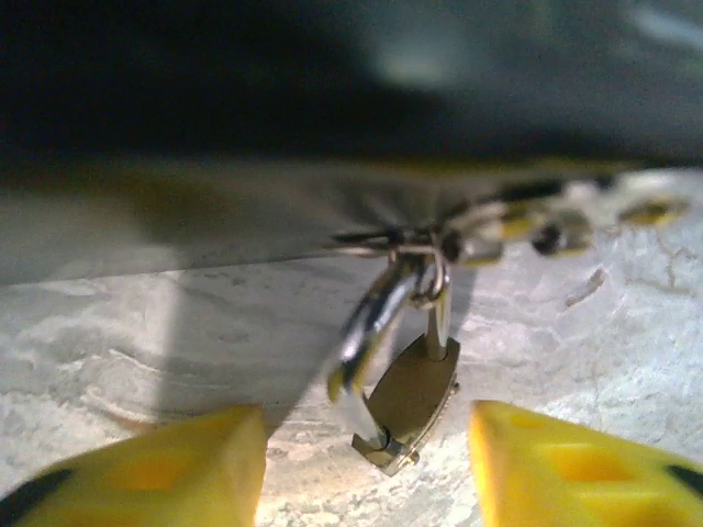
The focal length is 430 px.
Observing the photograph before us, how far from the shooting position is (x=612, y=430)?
14.7 cm

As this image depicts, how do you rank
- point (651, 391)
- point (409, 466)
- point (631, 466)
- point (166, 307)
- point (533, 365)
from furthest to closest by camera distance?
point (651, 391) > point (533, 365) > point (409, 466) > point (166, 307) > point (631, 466)

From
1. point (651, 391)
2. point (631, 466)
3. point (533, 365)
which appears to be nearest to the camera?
point (631, 466)

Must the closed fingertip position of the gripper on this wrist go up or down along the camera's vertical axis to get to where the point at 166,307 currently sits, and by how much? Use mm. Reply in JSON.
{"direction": "up", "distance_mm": 26}

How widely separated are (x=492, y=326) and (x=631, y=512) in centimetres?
7.0

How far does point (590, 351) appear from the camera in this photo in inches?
5.73

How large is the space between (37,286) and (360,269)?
0.067m

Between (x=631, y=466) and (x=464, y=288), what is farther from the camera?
(x=464, y=288)

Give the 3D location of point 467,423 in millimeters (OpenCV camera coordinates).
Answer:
(31, 45, 120)

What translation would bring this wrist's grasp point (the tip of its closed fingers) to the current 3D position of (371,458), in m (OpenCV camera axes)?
(0.002, 0.009, 0.005)

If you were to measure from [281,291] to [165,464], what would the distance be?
0.042 meters

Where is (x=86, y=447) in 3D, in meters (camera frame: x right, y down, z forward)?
(-0.051, 0.035, 0.080)

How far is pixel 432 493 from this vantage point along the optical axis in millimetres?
113

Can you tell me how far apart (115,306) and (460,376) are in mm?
88

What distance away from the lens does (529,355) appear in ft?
0.436

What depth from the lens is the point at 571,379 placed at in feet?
0.461

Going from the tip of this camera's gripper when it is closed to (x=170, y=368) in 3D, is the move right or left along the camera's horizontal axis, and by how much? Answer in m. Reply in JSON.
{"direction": "left", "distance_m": 0.039}

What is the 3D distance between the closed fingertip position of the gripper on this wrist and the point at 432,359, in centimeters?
2.6

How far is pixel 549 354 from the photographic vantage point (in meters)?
0.137

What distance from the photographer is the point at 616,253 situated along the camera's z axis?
0.514 ft

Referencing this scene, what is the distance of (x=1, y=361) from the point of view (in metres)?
0.076

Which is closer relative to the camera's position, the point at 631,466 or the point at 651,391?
the point at 631,466

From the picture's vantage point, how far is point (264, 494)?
0.309 feet

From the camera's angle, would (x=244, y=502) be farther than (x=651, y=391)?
No

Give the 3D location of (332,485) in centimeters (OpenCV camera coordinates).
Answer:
(-0.6, 5.2, 10.1)

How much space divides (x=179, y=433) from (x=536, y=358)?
105 millimetres

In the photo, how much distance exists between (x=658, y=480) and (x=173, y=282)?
0.296 ft
